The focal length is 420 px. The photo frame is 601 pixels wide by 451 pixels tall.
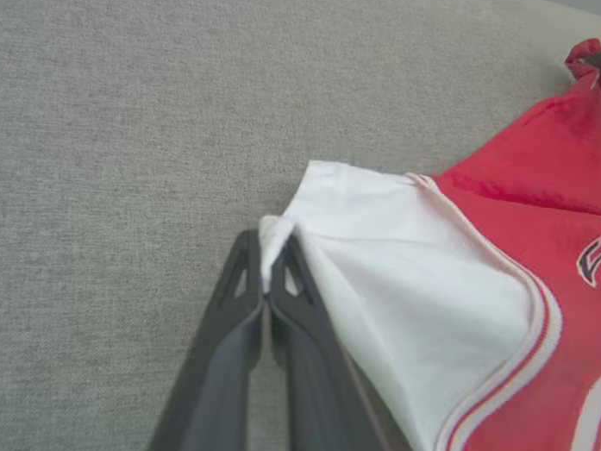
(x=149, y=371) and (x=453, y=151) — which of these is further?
(x=453, y=151)

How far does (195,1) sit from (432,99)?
162 mm

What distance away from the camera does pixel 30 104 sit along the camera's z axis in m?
0.177

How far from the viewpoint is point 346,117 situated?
0.243 m

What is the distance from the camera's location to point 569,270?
0.238 m

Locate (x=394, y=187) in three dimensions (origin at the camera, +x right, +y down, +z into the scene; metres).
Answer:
(0.046, -0.019, 0.214)

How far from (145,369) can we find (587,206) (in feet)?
0.899

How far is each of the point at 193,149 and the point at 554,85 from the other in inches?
11.96

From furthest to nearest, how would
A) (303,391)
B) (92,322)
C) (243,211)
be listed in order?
(243,211) > (92,322) > (303,391)

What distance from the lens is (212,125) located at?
20.7cm

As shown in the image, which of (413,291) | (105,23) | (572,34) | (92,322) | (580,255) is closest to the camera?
(92,322)

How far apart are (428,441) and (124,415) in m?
0.116

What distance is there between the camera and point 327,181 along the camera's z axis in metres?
0.200

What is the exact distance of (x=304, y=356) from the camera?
7.1 centimetres

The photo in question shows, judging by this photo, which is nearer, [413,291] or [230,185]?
[413,291]

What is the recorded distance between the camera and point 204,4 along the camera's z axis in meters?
0.250

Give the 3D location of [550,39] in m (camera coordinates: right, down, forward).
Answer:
(0.229, -0.172, 0.403)

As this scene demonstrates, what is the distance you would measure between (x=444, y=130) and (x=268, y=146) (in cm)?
11.9

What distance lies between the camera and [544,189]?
0.881 feet

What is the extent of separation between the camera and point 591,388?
21.6 centimetres

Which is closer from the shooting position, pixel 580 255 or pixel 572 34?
pixel 580 255

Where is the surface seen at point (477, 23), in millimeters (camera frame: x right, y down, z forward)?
(148, -170, 364)
